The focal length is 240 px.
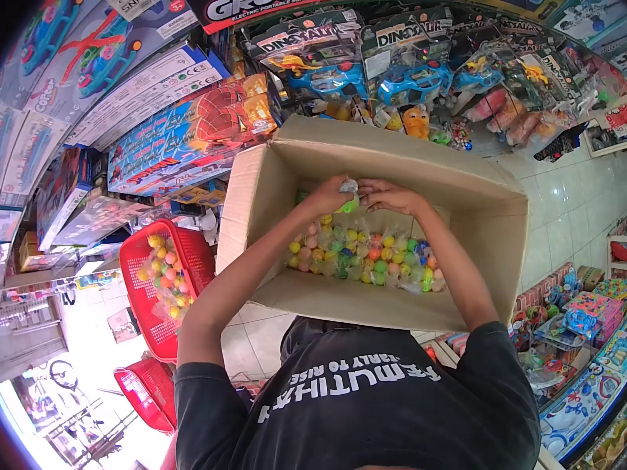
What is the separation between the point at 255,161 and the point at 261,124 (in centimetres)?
6.4

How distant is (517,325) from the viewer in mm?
1080

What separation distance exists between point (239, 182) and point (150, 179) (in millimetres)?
228

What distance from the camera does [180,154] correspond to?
1.256ft

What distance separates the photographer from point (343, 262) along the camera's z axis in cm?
69.0

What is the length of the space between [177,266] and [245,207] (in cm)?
44.3

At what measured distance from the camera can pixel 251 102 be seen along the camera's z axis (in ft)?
1.140

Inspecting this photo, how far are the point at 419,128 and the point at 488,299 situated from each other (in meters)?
0.654

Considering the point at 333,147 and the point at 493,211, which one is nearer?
the point at 333,147

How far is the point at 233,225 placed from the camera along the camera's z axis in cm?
42.1

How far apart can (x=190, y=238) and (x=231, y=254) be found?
291 mm

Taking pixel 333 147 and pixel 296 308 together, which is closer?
pixel 333 147

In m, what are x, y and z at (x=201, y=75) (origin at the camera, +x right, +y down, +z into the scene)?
(-0.200, -0.273, 0.317)

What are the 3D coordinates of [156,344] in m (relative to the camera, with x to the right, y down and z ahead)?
(-0.531, 0.358, 0.618)

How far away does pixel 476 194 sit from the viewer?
46.0 cm

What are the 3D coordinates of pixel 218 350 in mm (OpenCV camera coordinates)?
(-128, 150, 274)

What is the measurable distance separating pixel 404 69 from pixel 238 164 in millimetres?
362

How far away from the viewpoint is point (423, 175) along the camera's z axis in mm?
383

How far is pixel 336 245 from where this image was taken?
0.695 meters

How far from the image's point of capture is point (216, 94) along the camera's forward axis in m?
0.356
